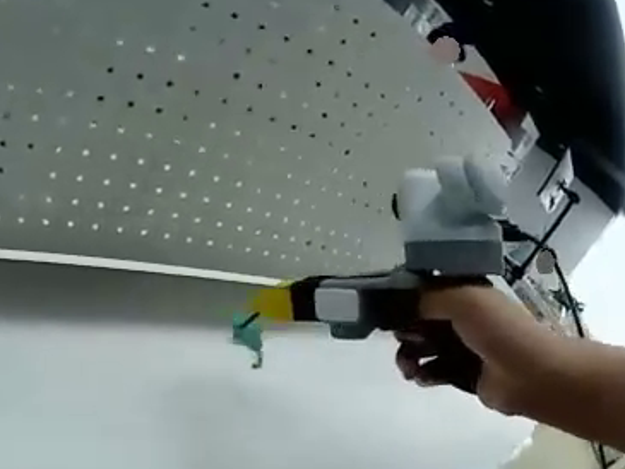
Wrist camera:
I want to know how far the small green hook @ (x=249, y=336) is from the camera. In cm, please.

37.3 centimetres

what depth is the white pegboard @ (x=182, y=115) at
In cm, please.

29.5 centimetres

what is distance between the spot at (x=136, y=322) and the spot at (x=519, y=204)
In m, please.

5.428 metres

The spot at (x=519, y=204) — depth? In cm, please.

464.7 centimetres

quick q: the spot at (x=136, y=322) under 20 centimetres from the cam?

no

